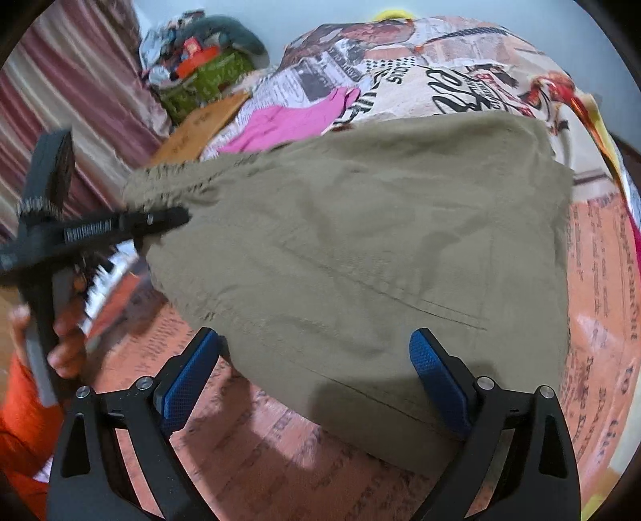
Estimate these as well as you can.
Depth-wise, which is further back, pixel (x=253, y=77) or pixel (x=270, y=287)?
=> Pixel (x=253, y=77)
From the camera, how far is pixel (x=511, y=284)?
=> 109 mm
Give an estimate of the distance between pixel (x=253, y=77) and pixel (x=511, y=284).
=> 1129 mm
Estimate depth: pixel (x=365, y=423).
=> 89 mm
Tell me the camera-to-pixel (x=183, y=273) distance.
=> 152 mm
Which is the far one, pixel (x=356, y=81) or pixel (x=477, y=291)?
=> Pixel (x=356, y=81)
